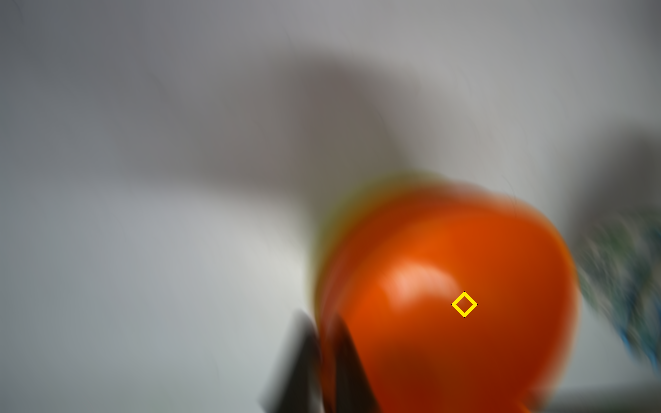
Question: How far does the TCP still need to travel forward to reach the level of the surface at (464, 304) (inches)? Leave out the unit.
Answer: 1.1

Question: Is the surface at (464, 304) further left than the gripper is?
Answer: No

